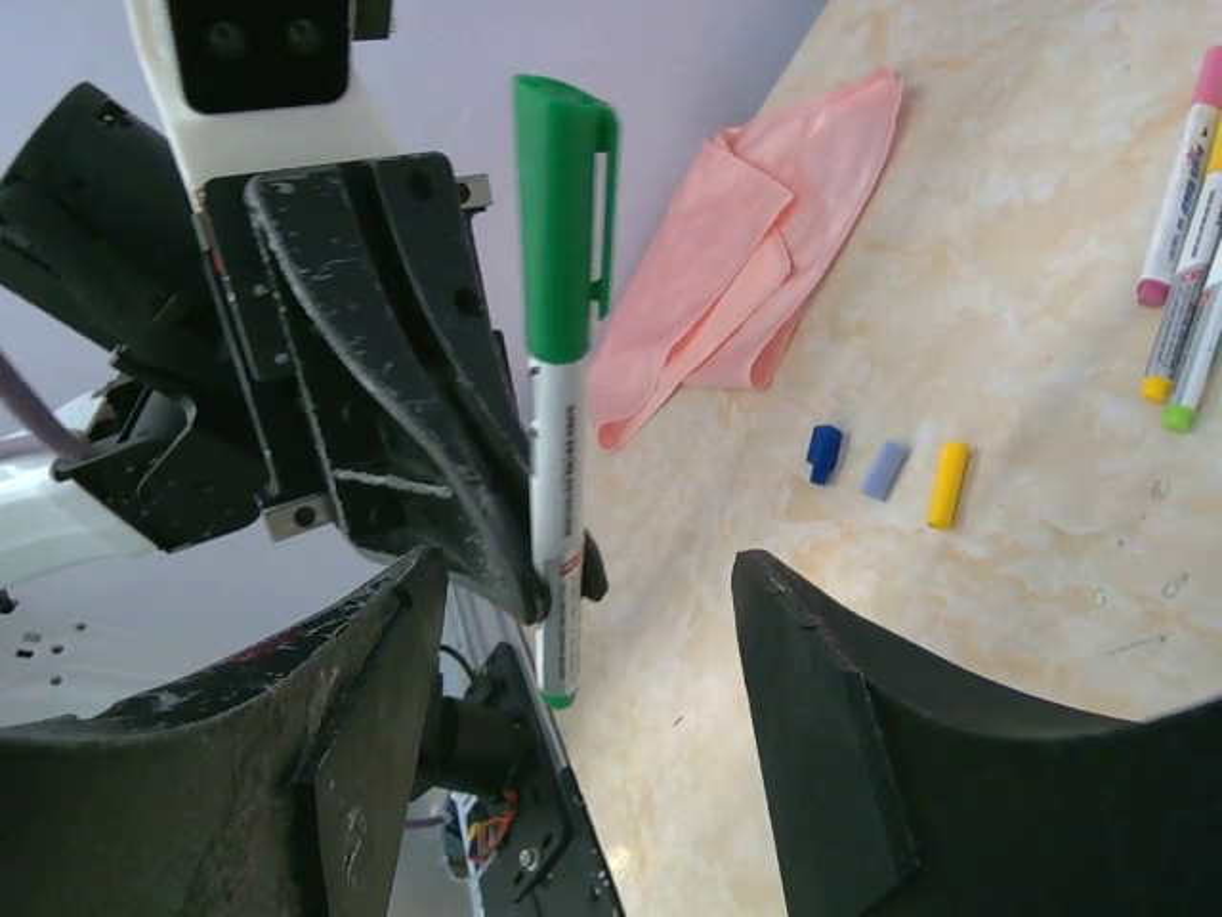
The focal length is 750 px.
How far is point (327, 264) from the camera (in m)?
0.178
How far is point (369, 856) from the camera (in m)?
0.100
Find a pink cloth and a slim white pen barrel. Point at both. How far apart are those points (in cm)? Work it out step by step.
Pink cloth: at (774, 191), depth ~ 56.9 cm
Slim white pen barrel: at (558, 430), depth ~ 13.2 cm
Offset across the image ~ 24.2 cm
Depth offset = 56.9 - 13.2 = 43.7 cm
Total distance = sqrt(offset across the image**2 + depth offset**2) = sqrt(24.2**2 + 43.7**2) = 50.0 cm
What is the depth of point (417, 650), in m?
0.127
